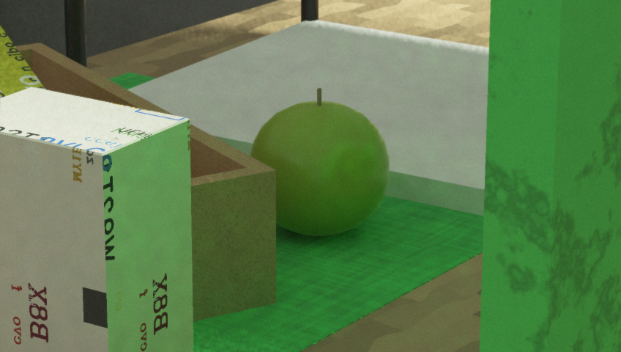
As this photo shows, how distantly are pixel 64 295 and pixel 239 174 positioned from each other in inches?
8.25

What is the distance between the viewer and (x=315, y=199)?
117.3cm

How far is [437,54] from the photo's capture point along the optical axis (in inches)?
60.23

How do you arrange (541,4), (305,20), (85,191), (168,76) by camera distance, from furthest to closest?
1. (305,20)
2. (168,76)
3. (85,191)
4. (541,4)

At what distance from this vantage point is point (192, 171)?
115.0 cm

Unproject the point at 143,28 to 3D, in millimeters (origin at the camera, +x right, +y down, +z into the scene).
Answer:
(-158, -138, 1958)

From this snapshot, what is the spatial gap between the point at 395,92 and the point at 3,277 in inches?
22.45

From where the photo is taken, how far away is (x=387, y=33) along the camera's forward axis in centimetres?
158.8

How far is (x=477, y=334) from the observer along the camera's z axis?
107.6 centimetres

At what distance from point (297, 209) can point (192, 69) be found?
0.335 m

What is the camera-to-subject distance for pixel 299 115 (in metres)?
1.187

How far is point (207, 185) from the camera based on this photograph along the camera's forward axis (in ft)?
3.511

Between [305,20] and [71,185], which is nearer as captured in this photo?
[71,185]

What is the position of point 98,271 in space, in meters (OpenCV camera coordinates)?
(-0.089, 0.040, 0.876)

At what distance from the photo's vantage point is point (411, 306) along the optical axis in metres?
1.110

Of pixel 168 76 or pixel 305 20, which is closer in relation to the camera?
pixel 168 76

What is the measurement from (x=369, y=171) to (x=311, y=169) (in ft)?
0.114

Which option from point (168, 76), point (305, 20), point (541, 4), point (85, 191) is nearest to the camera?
point (541, 4)

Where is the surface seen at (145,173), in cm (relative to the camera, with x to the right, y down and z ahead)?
(-7.0, -0.1, 88.5)

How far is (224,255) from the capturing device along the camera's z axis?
108.7 cm

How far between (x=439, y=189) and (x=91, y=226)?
0.422 meters

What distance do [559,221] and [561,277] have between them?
1.6 cm

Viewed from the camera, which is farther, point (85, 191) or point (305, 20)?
point (305, 20)
